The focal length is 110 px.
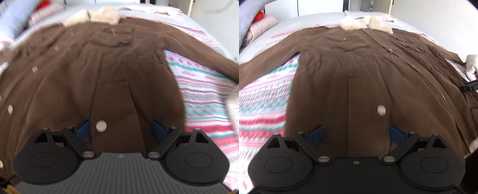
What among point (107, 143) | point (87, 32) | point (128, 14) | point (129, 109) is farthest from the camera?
point (128, 14)

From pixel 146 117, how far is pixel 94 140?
71 mm

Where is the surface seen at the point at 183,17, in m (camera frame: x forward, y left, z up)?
(0.617, -0.513, 0.656)

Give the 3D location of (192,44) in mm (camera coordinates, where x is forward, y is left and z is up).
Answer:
(270, -227, 171)

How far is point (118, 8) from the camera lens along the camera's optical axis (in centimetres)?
61.1

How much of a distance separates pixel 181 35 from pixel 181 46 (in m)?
0.106

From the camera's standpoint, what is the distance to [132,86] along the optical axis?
0.541ft

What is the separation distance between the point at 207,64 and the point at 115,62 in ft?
0.819

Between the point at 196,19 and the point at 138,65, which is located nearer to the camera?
the point at 138,65

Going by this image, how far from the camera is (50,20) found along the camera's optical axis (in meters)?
0.605

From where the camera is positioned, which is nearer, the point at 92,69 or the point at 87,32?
the point at 92,69

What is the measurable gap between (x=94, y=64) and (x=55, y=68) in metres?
0.083

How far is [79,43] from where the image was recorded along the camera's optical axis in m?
0.254

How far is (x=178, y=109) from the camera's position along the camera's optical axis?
0.145 metres

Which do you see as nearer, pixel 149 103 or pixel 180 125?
pixel 180 125

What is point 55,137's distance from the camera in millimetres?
76

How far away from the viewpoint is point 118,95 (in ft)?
0.484

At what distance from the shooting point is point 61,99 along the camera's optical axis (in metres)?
0.156

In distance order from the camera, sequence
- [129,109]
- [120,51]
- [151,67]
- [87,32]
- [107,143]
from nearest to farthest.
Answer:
[107,143]
[129,109]
[151,67]
[120,51]
[87,32]

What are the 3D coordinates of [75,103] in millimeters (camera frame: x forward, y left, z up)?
(156, 68, -9)

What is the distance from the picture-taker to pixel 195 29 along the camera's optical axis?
0.452 metres

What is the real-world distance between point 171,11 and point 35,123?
1.015 meters

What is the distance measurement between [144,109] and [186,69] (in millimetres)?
160
